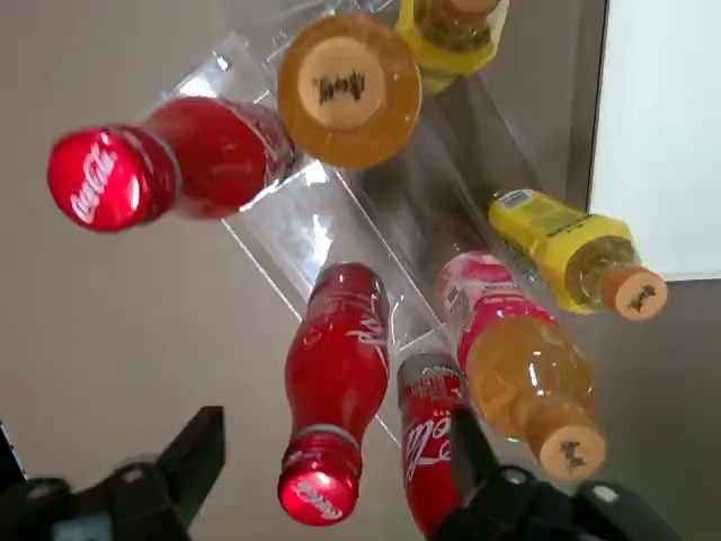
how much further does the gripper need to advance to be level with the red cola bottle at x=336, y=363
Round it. 0.04 m
